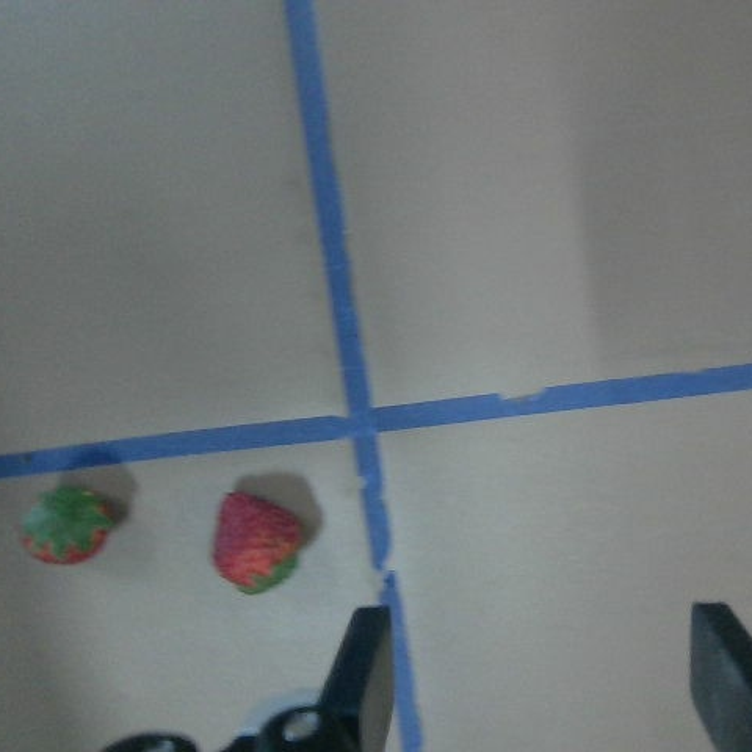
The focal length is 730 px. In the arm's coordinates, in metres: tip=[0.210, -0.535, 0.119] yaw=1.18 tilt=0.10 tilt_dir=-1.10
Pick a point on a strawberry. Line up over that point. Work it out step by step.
Strawberry: at (257, 539)
Spot straight below the gripper: (540, 468)
Offset right in the image: about -0.110 m
Offset up in the image: about -0.026 m
Image right, in the arm's axes = (cos(yaw), sin(yaw)) = (cos(1.18), sin(1.18)) = (0.381, 0.925)
Image up, in the arm's axes = (-sin(yaw), cos(yaw)) = (-0.925, 0.381)
Move = offset right * image right + offset up * image up = -0.110 * (0.381, 0.925) + (-0.026) * (-0.925, 0.381) = (-0.018, -0.112) m
New position = tip + move = (0.210, -0.535) + (-0.018, -0.112) = (0.192, -0.647) m
Length of the move = sqrt((-0.018)^2 + (-0.112)^2) = 0.113 m
Lined up already (within 0.02 m)? 0.113 >= 0.02, so no
